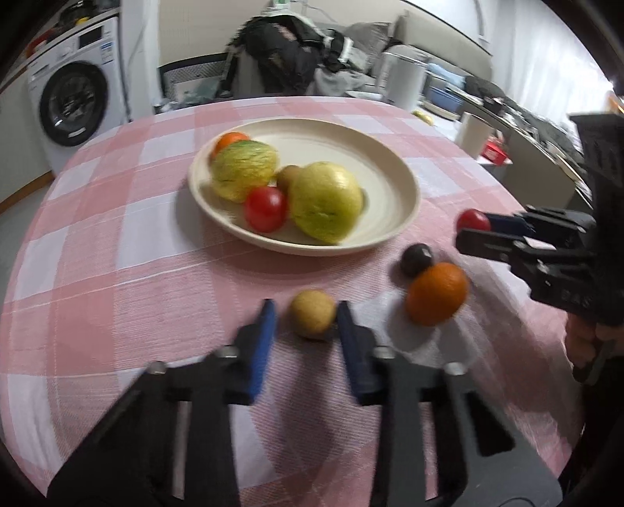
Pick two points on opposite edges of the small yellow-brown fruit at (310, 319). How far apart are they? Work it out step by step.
True size ≈ 2.9 cm
Opposite edges: (308, 339), (315, 289)
Size in pixels = √((315 − 308)² + (339 − 289)²) = 50 px
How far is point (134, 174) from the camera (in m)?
0.24
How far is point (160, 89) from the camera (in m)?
1.49
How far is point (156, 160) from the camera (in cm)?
25.9
